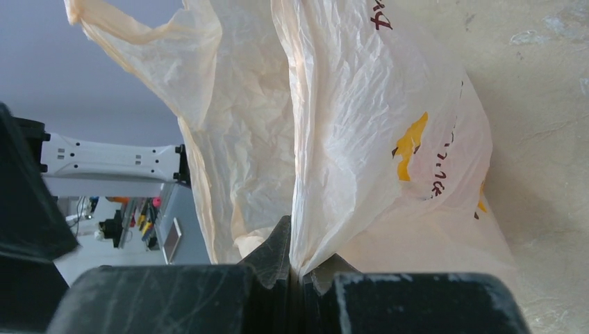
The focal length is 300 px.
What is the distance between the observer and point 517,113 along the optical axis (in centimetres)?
28.9

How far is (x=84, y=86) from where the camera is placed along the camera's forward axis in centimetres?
67.2

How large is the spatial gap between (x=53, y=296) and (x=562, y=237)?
38.4 cm

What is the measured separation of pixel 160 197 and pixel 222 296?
116.2cm

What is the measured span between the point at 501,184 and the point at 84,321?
0.35 meters

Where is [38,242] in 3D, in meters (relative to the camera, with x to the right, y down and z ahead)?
(-0.106, 0.029, 0.120)

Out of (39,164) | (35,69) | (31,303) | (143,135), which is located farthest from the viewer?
(143,135)

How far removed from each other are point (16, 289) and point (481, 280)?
0.23m

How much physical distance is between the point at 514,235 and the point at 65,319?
0.35 metres

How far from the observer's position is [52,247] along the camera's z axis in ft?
0.40

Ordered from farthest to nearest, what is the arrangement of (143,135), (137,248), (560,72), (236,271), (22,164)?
(137,248), (143,135), (560,72), (22,164), (236,271)

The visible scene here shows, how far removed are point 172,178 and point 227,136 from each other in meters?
0.37

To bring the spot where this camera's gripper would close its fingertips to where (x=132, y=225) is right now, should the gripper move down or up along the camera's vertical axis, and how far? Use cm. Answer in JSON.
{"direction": "down", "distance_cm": 26.0}

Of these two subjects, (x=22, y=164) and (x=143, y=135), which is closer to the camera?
(x=22, y=164)

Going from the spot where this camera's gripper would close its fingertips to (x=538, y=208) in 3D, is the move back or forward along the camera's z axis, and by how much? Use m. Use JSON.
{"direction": "forward", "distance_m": 0.124}

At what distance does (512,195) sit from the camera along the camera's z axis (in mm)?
288

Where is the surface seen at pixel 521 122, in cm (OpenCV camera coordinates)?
(21.3, -4.6, 28.7)

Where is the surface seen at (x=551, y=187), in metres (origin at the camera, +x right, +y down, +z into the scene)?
(0.225, 0.015, 0.266)

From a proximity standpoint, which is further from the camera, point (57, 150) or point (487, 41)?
point (57, 150)

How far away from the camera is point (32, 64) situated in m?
0.60

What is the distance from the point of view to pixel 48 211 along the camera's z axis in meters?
0.13

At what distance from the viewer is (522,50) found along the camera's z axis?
290 millimetres

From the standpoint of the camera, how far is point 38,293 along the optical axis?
6.84 inches

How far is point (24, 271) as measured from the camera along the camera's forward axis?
0.589 feet

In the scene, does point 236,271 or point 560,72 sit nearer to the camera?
point 236,271

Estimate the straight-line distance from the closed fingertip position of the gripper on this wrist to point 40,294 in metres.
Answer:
0.16

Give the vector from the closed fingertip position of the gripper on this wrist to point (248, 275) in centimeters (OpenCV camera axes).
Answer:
(-0.4, -1.4, -11.3)
